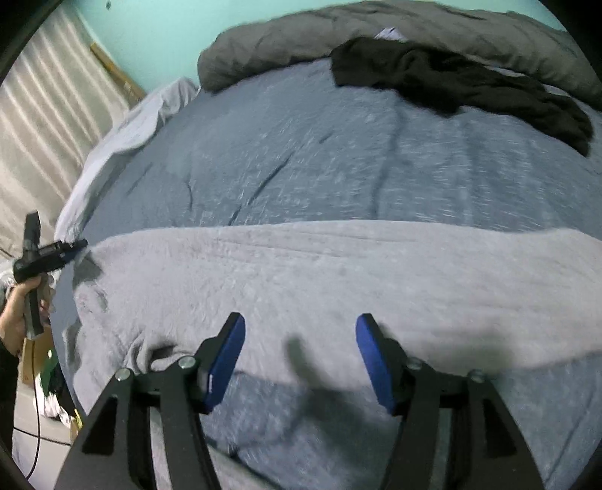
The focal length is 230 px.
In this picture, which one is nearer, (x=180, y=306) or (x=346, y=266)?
(x=346, y=266)

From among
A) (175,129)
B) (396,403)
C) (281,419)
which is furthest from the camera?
(175,129)

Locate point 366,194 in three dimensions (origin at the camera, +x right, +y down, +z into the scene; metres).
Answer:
(0.068, -0.068, 0.228)

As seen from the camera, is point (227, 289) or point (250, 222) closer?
point (227, 289)

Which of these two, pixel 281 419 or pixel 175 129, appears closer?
pixel 281 419

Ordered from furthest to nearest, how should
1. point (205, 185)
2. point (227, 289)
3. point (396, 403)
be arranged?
point (205, 185) > point (227, 289) > point (396, 403)

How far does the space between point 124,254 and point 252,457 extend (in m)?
0.361

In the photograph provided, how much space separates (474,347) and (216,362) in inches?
5.86

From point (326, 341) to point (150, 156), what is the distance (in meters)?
0.823

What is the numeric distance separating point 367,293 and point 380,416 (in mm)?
95

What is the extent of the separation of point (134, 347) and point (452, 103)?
21.80 inches

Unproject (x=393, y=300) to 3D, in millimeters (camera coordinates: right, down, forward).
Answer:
(64, 27, 149)

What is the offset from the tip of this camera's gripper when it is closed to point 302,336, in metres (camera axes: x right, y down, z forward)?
(0.000, 0.020, 0.038)

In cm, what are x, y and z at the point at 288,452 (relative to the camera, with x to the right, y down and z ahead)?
(-1.1, 15.8, 14.3)

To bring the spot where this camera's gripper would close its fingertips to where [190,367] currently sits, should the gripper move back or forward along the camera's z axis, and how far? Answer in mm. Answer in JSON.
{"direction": "back", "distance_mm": 58}

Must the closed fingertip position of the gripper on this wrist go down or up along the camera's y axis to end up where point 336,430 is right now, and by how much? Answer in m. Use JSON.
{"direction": "down", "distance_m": 0.094}

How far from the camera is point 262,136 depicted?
364mm

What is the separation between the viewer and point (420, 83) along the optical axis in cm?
22.6

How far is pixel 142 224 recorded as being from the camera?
38.1 centimetres

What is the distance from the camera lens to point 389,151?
249 mm

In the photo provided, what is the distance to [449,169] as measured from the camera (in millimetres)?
206

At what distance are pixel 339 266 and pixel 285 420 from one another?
13.4 cm

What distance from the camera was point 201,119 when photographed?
1.937ft

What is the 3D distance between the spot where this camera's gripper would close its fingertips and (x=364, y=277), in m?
0.063

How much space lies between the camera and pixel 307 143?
307 mm

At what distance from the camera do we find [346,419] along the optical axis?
0.144 metres

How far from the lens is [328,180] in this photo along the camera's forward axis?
0.836 ft
